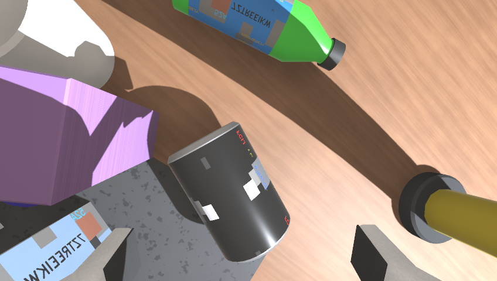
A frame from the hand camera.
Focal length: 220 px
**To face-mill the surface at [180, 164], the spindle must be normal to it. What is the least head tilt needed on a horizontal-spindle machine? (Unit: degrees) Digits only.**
51

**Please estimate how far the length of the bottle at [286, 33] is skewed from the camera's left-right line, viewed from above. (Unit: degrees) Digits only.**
22

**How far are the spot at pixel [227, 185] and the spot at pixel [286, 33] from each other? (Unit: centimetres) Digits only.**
14.6

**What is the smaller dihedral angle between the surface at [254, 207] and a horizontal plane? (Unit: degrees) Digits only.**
15

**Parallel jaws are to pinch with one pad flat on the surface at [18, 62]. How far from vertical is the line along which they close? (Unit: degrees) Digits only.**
89

